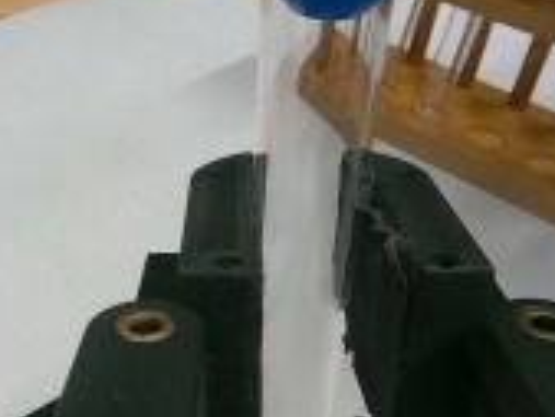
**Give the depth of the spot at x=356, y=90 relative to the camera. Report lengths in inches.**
The spot at x=356, y=90 sits about 2.7 in away.

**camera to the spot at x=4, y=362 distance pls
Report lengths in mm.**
Close to 230 mm.

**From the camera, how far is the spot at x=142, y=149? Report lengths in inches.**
It's roughly 12.8 in from the lens.

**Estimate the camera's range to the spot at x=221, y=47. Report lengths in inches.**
Somewhere near 15.9 in.

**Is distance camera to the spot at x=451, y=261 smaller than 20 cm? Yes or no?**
yes

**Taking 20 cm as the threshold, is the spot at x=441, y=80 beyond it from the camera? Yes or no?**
yes

